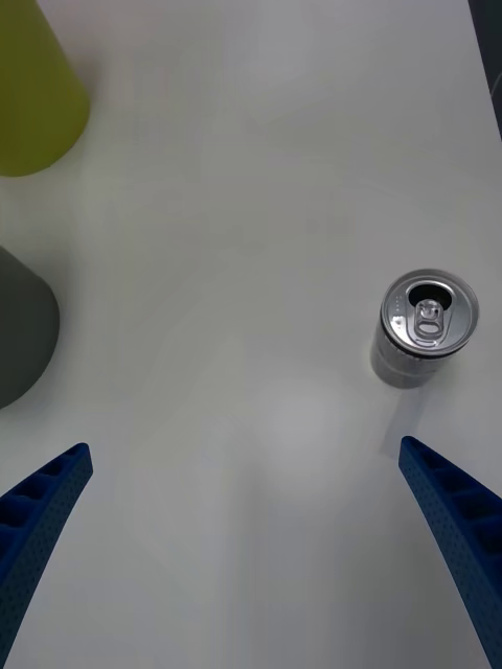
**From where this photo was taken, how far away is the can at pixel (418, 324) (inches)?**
Roughly 9.2 inches.

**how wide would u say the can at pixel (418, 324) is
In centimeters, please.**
Around 4.8 centimeters, I'd say.

